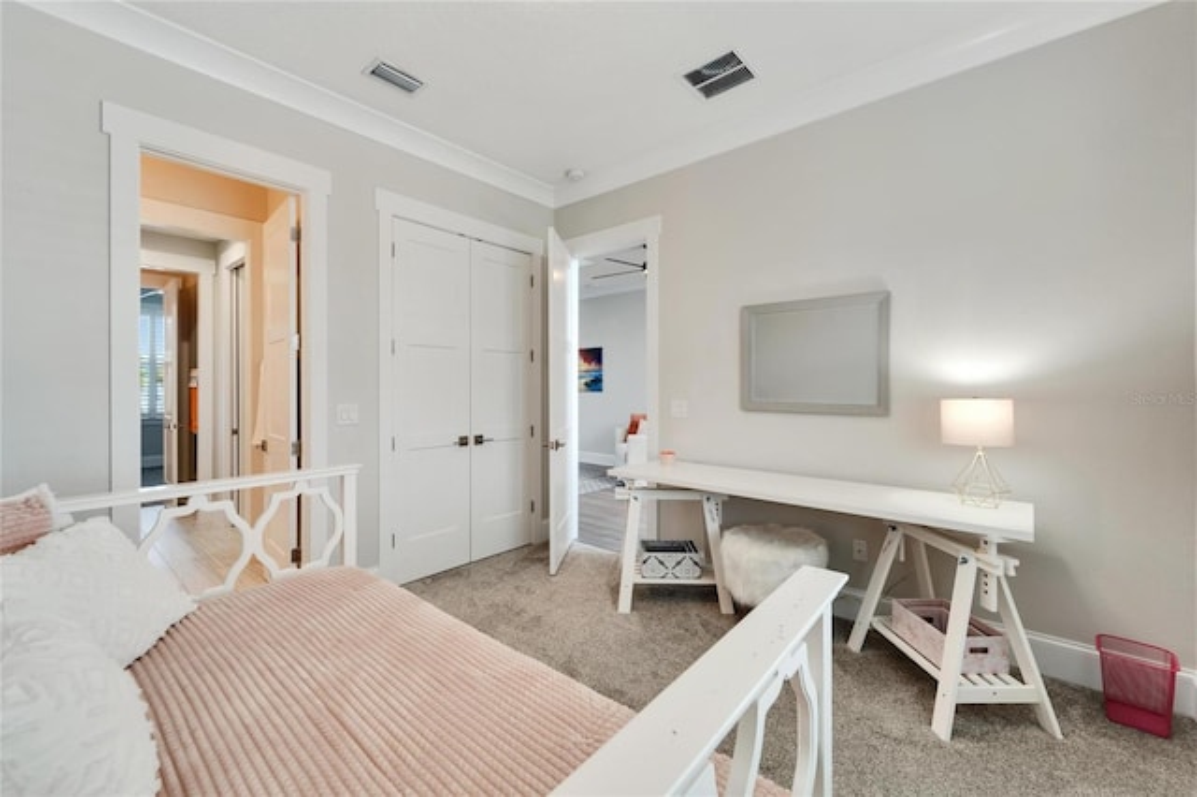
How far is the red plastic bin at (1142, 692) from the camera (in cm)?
173.0
